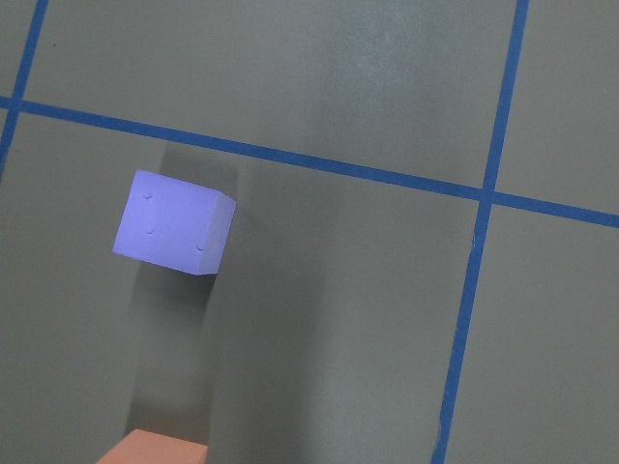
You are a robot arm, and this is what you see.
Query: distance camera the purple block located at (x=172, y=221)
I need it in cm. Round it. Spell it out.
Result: Thirty-one centimetres.
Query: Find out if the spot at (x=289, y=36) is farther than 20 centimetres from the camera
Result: Yes.
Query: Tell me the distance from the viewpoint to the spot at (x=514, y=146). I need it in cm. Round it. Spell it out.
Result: Thirty-six centimetres.
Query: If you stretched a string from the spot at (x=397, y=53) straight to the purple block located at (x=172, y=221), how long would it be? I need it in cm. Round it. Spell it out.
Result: Twenty-three centimetres.
